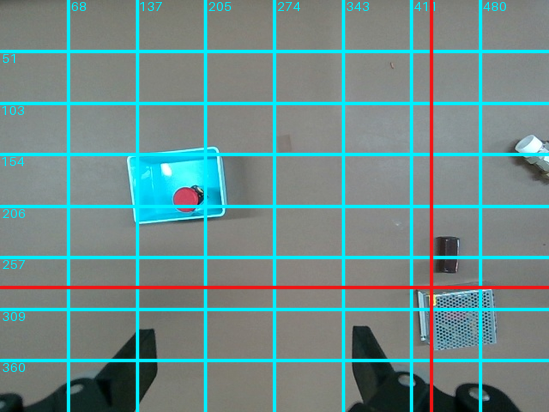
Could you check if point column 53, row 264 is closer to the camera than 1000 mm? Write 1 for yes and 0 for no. 1
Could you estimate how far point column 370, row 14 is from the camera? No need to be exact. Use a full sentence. The estimated depth of point column 370, row 14 from the camera is 565 mm.
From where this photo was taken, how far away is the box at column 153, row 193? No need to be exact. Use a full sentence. The estimated depth of the box at column 153, row 193 from the camera is 585 mm.
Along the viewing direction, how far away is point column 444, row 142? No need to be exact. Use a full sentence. The distance between the lens and point column 444, row 142 is 580 mm.
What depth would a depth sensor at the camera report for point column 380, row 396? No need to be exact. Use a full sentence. The distance between the lens and point column 380, row 396 is 98 mm.
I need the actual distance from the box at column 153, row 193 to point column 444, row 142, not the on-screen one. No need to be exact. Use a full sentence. The direct distance between the box at column 153, row 193 and point column 444, row 142 works out to 520 mm.
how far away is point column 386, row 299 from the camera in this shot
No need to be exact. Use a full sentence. The distance from the camera to point column 386, row 299 is 598 mm.
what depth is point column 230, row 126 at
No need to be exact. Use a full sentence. The distance between the lens and point column 230, row 126 is 582 mm.
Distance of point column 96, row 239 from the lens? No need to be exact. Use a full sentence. Point column 96, row 239 is at a depth of 595 mm.
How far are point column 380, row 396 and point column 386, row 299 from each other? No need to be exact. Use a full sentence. As the crow flies, point column 380, row 396 to point column 386, row 299 is 537 mm.
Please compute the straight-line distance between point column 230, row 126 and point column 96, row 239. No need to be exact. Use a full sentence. The distance of point column 230, row 126 from point column 96, row 239 is about 314 mm.
